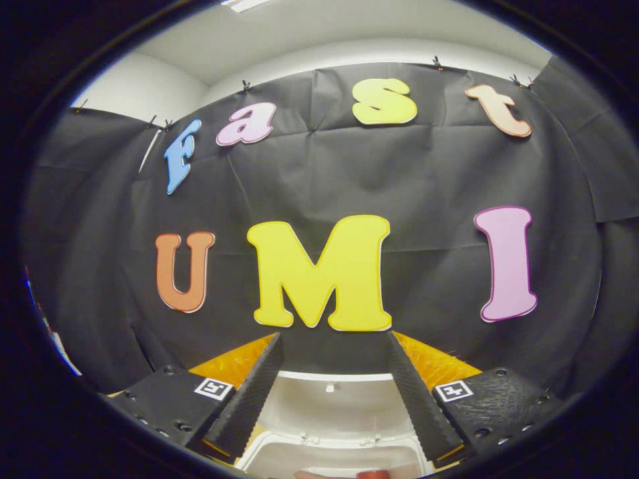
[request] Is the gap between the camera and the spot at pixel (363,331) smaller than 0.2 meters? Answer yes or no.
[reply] no
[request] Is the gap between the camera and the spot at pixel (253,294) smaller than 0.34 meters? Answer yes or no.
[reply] no
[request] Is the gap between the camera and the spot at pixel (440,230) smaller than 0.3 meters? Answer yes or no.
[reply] no
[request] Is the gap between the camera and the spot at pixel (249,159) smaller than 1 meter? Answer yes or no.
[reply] yes
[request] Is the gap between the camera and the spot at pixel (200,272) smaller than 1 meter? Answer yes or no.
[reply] yes
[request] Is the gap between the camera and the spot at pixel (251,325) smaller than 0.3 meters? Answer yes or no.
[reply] no
